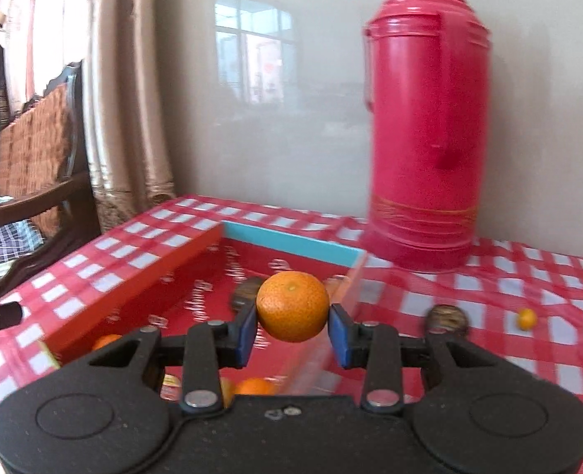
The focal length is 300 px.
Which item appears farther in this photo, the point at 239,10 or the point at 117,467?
the point at 239,10

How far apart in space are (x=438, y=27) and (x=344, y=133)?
264mm

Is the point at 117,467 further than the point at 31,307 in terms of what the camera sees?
No

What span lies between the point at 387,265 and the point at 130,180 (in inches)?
22.22

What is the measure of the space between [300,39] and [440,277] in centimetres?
42.4

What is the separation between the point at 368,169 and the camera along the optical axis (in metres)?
0.48

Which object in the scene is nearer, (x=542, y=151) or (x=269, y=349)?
(x=269, y=349)

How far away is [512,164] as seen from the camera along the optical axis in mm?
361

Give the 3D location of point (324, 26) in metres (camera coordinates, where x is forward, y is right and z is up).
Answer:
(0.412, 0.052, 0.340)

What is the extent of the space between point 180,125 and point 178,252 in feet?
1.49

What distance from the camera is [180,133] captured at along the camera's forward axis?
25.31 inches

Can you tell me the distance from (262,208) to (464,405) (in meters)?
0.50

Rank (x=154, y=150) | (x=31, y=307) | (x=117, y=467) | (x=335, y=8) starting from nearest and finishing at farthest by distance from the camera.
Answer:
(x=117, y=467) → (x=31, y=307) → (x=335, y=8) → (x=154, y=150)

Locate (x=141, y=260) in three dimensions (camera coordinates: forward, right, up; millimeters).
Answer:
(386, -205, -32)

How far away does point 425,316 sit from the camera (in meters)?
0.24

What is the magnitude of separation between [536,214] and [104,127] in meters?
0.81

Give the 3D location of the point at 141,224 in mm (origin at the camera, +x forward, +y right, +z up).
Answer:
(493, -262, 21)

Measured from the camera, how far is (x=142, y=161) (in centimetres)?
62.3

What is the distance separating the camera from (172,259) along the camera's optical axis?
0.29 meters

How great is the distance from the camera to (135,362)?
67mm

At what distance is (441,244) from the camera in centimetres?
32.0

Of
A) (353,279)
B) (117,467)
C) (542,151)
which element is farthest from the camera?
(542,151)

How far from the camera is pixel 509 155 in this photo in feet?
1.18
